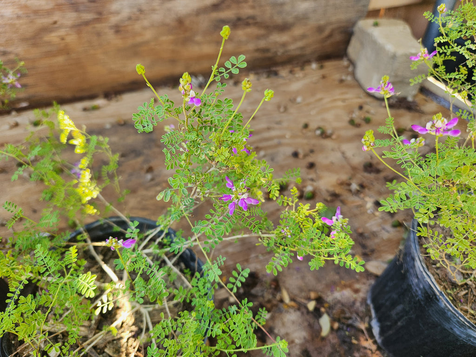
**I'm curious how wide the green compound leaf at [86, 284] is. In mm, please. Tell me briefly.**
Approximately 15 millimeters.

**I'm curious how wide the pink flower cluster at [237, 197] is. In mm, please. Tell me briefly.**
Approximately 30 millimeters.

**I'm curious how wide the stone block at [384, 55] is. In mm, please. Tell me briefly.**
Approximately 121 millimeters.

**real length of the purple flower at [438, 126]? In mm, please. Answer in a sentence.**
It's 33 millimeters long.

